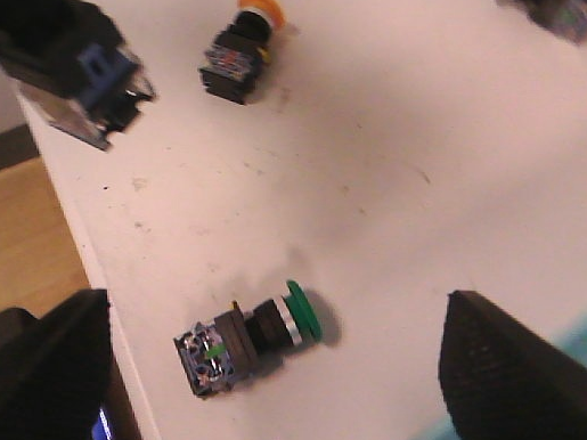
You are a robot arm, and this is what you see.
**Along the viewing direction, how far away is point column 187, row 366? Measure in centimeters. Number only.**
31.5

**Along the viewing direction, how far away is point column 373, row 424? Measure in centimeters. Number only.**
33.0

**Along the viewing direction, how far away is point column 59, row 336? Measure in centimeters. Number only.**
9.1

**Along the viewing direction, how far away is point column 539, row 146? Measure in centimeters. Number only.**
40.8

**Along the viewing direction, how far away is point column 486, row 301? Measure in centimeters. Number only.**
11.2

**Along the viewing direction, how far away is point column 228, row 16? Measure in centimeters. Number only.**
45.3

